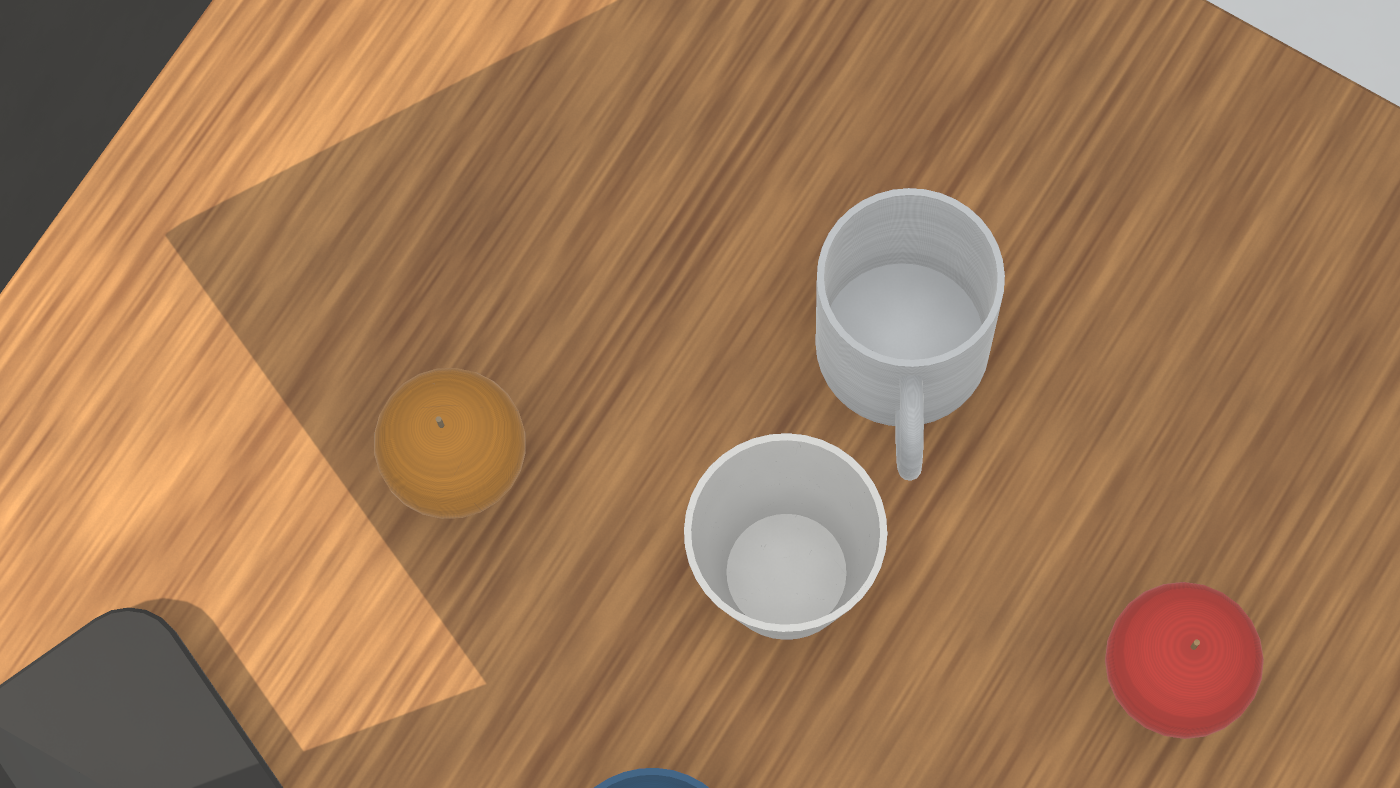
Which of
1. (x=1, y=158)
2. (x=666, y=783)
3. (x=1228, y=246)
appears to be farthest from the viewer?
(x=1, y=158)

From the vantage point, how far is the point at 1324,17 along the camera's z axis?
91.18 inches

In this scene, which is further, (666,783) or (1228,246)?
(1228,246)

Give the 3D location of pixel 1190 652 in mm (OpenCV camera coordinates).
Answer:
(204, 108, 1173)

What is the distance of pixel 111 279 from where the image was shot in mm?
1299

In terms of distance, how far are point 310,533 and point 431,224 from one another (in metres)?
0.154

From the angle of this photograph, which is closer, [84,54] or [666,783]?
[666,783]

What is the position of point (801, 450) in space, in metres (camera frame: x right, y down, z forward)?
(0.043, 0.024, 1.187)

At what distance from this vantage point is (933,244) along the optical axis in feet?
4.101

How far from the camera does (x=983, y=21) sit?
4.326 ft

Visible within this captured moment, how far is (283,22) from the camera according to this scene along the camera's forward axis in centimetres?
133.1

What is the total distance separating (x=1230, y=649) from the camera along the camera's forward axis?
3.857 ft

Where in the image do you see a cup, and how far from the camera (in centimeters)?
(785, 534), 125.1 centimeters

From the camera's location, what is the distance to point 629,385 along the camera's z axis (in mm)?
1276

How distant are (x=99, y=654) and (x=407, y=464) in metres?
0.165

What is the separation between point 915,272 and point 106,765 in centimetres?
42.2

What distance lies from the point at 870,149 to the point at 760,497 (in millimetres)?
182

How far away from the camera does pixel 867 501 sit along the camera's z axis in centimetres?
118.1
